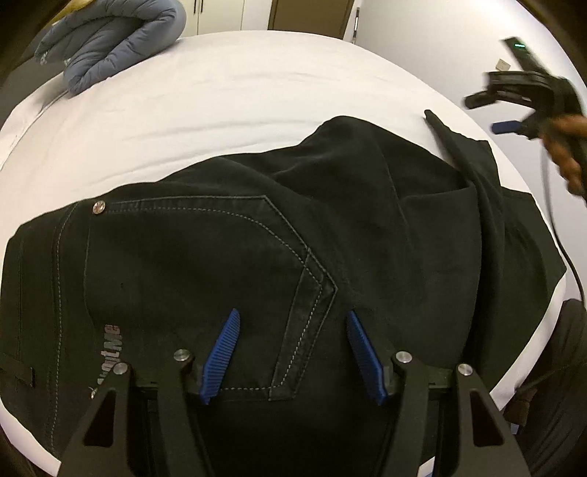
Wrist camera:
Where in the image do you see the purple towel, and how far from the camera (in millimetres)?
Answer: no purple towel visible
